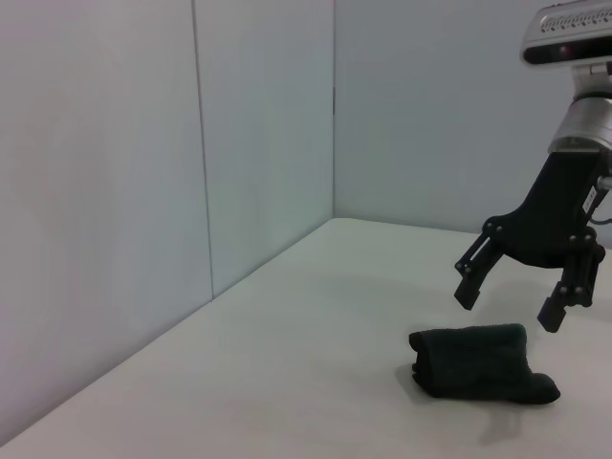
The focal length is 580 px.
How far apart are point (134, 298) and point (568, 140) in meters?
0.42

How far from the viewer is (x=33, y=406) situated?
501mm

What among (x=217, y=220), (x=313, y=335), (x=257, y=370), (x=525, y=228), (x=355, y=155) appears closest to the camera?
(x=525, y=228)

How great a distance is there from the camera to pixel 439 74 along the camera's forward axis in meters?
0.90

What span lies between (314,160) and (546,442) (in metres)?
0.58

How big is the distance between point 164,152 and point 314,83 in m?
0.37

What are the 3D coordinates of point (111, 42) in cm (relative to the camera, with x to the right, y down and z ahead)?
(-16.7, -16.8, 51.9)

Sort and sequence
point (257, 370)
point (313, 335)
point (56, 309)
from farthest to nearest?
1. point (313, 335)
2. point (257, 370)
3. point (56, 309)

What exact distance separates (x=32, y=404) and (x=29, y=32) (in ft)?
0.99

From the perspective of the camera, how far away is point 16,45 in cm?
43.8

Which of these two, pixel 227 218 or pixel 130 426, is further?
pixel 227 218

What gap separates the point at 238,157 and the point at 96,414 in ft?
1.15

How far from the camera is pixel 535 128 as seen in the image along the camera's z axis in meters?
0.87

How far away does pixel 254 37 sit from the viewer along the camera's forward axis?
730 millimetres

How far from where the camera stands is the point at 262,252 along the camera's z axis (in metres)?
0.82

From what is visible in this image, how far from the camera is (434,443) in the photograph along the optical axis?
0.47m

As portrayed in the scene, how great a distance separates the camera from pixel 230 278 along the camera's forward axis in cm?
75.2

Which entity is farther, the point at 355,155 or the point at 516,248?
the point at 355,155

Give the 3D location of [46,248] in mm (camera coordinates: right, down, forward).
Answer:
(-210, 13, 488)

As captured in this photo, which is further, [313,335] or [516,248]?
[313,335]

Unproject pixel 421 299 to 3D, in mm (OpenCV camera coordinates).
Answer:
(148, 83, 714)

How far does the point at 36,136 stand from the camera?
464 mm

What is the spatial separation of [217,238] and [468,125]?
444 mm
